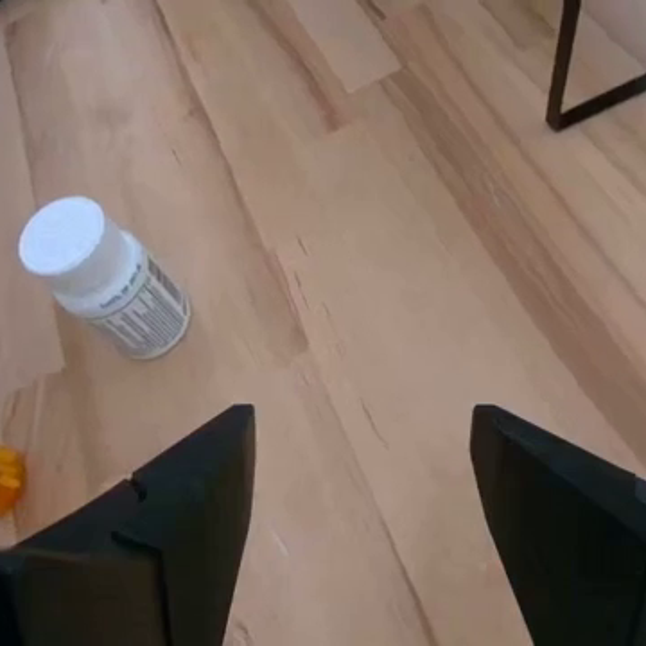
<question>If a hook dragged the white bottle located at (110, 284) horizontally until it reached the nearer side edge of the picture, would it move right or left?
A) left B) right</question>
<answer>A)</answer>
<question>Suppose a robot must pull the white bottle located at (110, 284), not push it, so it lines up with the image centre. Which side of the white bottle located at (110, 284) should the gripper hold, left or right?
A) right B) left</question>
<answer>A)</answer>
